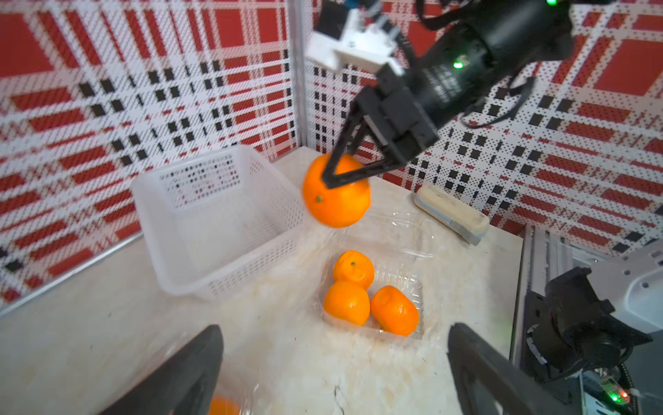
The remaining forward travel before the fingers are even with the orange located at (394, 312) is 0.18 m.
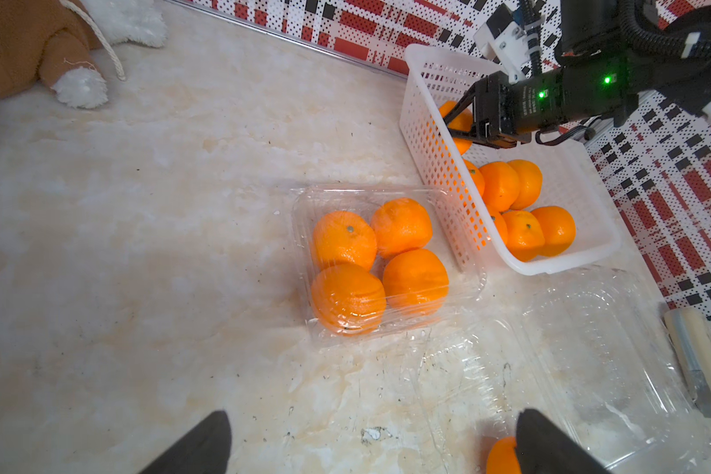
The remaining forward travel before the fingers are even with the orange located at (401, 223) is 0.25 m.
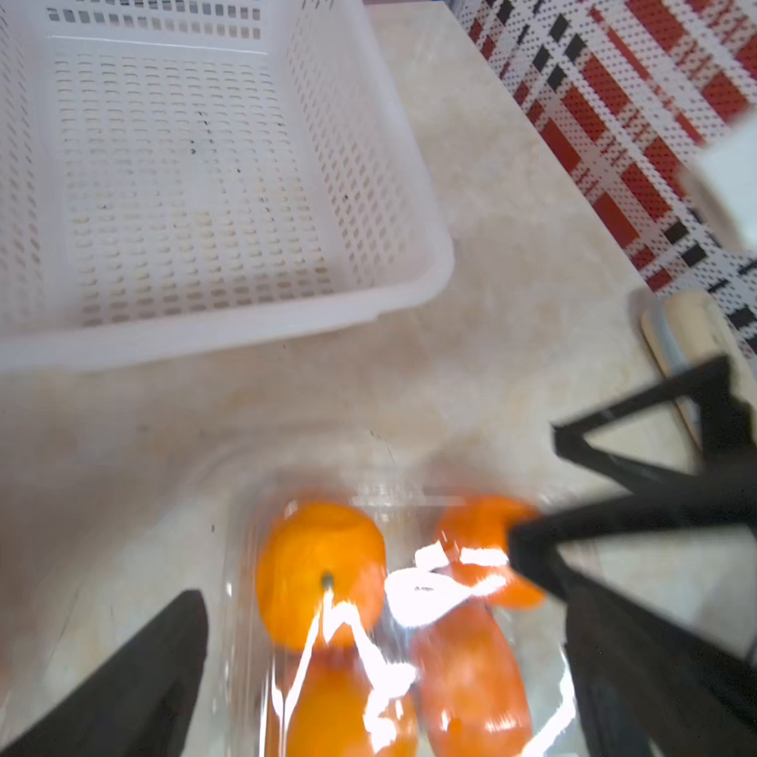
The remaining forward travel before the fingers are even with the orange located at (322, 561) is 0.10 m.
